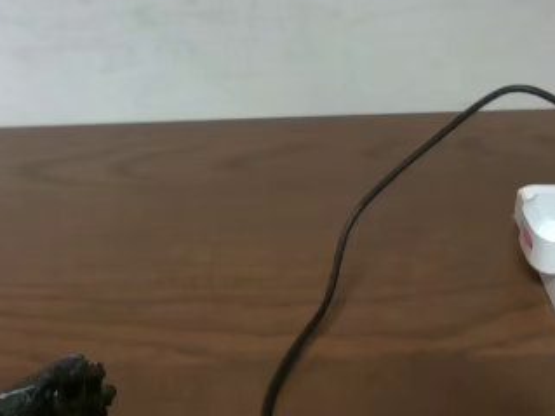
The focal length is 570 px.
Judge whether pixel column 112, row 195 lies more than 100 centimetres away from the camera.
no
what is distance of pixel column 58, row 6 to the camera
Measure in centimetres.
It's roughly 58.9 centimetres from the lens.
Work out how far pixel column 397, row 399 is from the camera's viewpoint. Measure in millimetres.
It's about 286 millimetres away.
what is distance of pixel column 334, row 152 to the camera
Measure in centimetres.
It's 53.8 centimetres away.
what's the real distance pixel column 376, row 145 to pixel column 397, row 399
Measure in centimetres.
Around 30.1 centimetres.
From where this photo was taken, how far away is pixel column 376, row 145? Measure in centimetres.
Its depth is about 53.9 centimetres.
